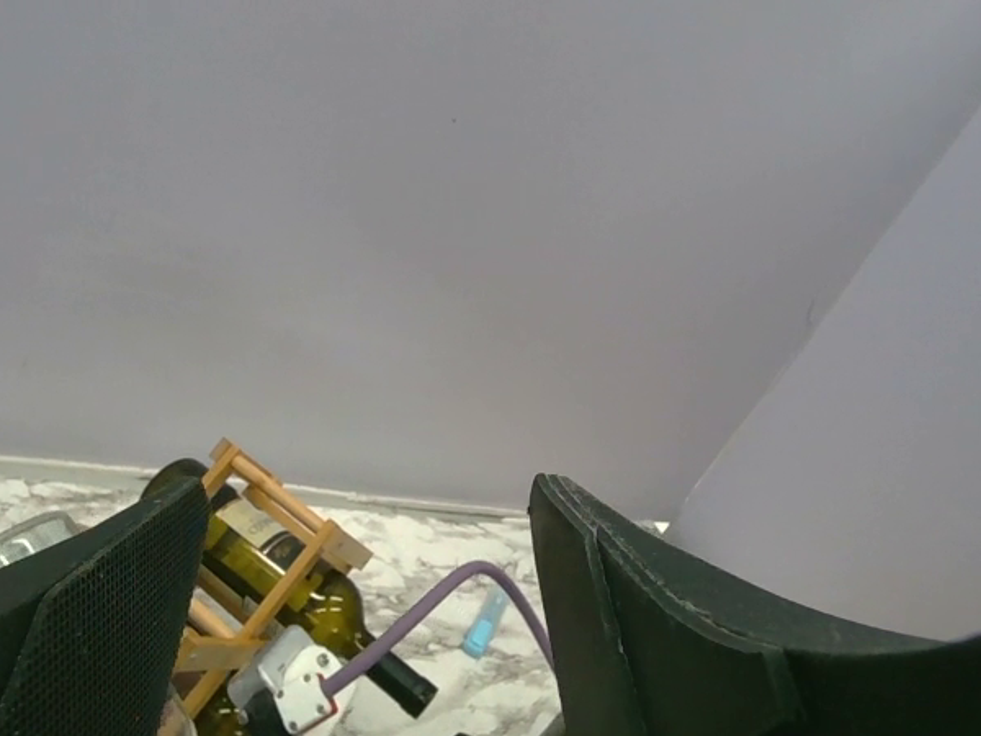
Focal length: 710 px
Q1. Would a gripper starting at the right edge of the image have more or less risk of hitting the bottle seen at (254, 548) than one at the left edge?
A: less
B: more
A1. A

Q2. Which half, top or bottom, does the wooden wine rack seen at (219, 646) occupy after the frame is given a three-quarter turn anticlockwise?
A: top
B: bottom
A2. A

